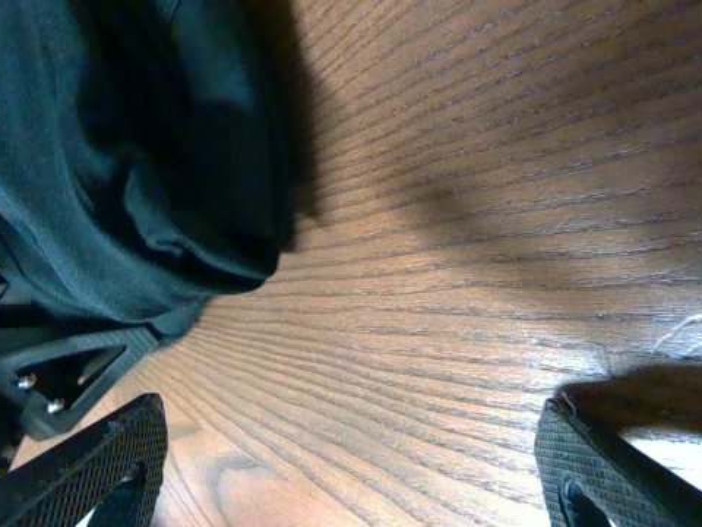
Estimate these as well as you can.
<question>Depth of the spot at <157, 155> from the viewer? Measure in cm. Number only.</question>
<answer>14.8</answer>
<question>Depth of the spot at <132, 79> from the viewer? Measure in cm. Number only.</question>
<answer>15.0</answer>
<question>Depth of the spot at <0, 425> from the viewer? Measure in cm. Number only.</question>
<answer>21.6</answer>
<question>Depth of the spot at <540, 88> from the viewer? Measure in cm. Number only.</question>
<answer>8.5</answer>
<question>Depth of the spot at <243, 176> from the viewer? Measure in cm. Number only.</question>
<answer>14.6</answer>
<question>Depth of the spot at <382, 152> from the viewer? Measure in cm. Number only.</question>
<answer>12.1</answer>
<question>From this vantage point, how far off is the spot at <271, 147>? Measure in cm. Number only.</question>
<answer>14.7</answer>
